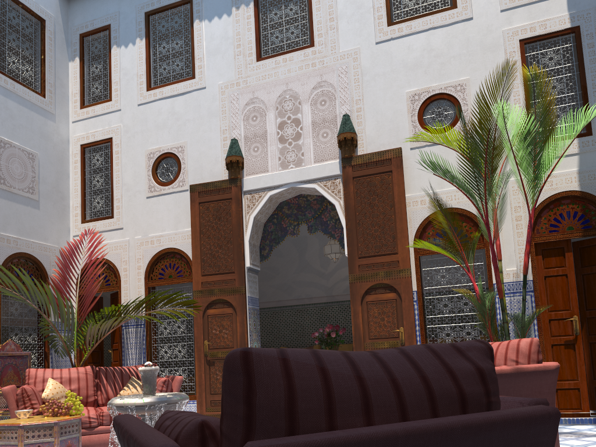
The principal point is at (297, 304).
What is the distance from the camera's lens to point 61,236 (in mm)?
5945

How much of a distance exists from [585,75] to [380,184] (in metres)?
1.89

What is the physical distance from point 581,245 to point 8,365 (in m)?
5.41

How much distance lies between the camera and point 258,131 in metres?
5.30

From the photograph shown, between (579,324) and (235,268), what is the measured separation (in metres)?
3.16

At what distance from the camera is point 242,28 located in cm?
546

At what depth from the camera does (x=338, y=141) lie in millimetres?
4901

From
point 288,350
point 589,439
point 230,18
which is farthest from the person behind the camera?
point 230,18

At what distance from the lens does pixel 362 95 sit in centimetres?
494

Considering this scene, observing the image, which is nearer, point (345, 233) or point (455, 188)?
point (455, 188)

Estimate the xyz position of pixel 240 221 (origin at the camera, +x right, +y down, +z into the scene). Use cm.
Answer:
(-59, -85, 522)

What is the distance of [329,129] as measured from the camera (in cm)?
503

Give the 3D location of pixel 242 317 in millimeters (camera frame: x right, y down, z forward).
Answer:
(-559, 135, 5124)

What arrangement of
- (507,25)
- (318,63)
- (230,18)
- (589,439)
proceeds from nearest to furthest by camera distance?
(589,439) < (507,25) < (318,63) < (230,18)

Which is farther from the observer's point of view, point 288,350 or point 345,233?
point 345,233

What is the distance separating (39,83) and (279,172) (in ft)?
10.2

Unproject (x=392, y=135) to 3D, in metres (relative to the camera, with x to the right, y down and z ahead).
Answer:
(0.89, -1.59, 4.81)

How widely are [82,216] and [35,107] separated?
128 cm

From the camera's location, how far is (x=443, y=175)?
3557 mm

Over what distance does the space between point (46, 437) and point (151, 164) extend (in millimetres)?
3408

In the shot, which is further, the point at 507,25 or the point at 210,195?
the point at 210,195

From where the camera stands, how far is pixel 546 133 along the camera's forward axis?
368 centimetres

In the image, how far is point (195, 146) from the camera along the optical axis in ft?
18.2
